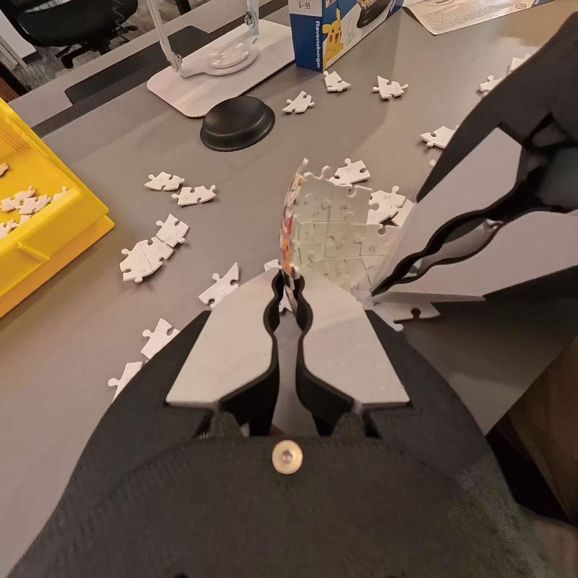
Question: Distance of the yellow bin @ x=62, y=225 from camera < 0.4 m?
A. No
B. Yes
Answer: B. Yes

Question: What's the front-to-back distance from the assembled puzzle shell @ x=338, y=237 to the spot at x=17, y=44, relative to the camera?
A. 2.147 m
B. 1.053 m
Answer: A. 2.147 m

Question: What's the distance to the grey table @ x=243, y=194 from the camera position?
A. 0.395 m
B. 0.238 m
Answer: B. 0.238 m

Question: Camera-wise, the shiny metal screw @ x=287, y=458 or the spot at x=485, y=260, which is closer?
A. the shiny metal screw @ x=287, y=458
B. the spot at x=485, y=260
Answer: A. the shiny metal screw @ x=287, y=458

Question: Compare the depth of the spot at x=124, y=477 and the spot at x=94, y=234; which is closer to the camera?
A. the spot at x=94, y=234
B. the spot at x=124, y=477
Answer: B. the spot at x=124, y=477

